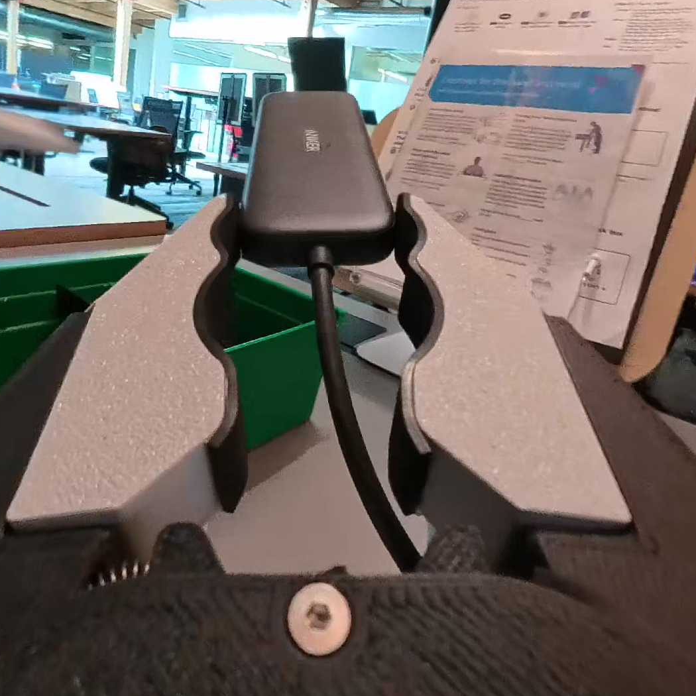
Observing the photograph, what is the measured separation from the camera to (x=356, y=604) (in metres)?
0.057

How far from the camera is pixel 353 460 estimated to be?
4.38 inches

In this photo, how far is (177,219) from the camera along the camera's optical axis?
4.437 meters

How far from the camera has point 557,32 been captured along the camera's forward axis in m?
0.531

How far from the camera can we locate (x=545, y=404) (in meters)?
0.080

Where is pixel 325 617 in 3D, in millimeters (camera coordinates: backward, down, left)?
(-58, 25, 3)

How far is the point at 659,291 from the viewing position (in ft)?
1.453

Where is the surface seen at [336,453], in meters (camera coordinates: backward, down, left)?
(-0.450, 0.077, 0.012)

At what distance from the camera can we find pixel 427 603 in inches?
2.25

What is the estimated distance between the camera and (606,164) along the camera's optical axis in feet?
1.560

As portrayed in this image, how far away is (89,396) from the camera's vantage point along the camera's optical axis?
7.7cm

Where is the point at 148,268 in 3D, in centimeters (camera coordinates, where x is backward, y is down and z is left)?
(-9.9, -1.6, 3.9)
